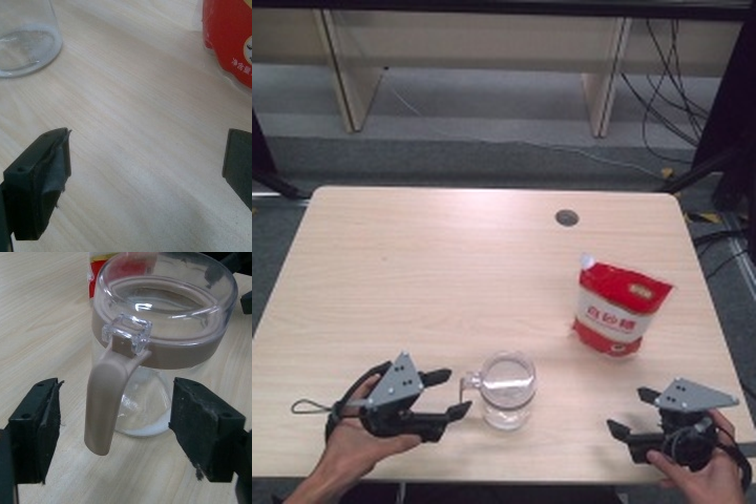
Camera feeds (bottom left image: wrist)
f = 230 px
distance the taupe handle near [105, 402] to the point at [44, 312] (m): 0.223
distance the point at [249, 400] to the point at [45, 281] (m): 0.320
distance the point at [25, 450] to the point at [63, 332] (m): 0.210
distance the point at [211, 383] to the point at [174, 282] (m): 0.114
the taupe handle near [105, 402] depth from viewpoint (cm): 10.8
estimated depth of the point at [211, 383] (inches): 9.2
